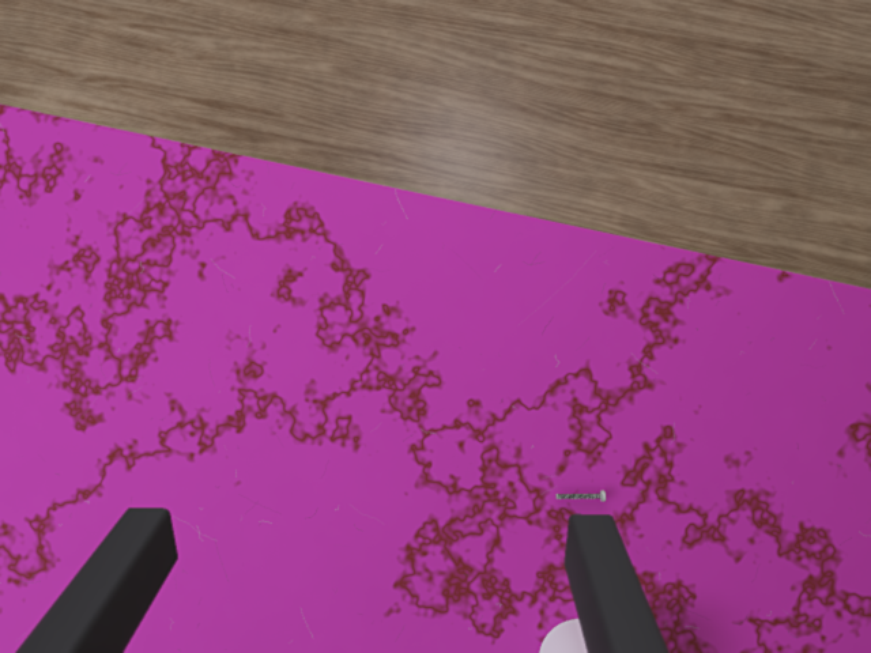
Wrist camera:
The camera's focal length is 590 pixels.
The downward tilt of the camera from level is 87 deg.
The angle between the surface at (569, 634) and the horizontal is 90 deg.
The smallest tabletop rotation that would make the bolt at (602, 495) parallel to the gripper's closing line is 2 deg.
